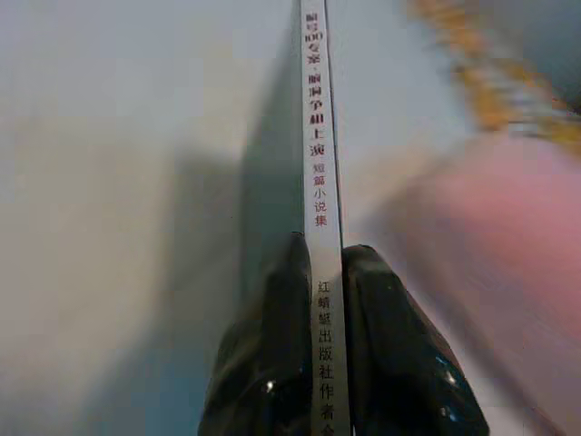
The distance from the camera to the spot at pixel (145, 214) minus the distance to the spot at pixel (308, 221) comes out to 15 centimeters.
The distance from the camera to the spot at pixel (535, 22) minus the distance to the spot at pixel (174, 205) comes out to 61 centimeters.
The distance from the camera to the spot at pixel (512, 51) minus the distance to the spot at pixel (341, 410) comes out to 81 centimeters.
Relative to the camera, the spot at pixel (182, 193) sits at a depth of 27 centimeters.
